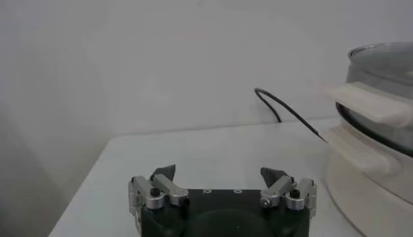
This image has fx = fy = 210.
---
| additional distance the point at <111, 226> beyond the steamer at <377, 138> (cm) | 8.8 |
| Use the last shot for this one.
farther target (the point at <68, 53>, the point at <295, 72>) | point at <295, 72> |
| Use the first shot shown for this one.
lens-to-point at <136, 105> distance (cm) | 53.2 |
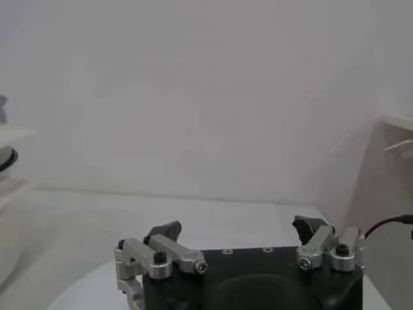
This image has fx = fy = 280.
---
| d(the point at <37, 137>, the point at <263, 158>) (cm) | 48.7 |
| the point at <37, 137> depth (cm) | 61.4 |
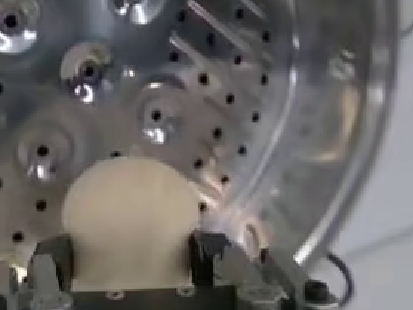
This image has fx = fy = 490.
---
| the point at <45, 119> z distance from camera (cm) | 25.8 |
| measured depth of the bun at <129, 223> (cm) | 21.9 |
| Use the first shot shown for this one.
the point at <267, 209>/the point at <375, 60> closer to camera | point at <267, 209> |
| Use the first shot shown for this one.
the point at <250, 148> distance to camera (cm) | 48.3 |
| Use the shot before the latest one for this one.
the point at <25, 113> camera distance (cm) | 60.0 |
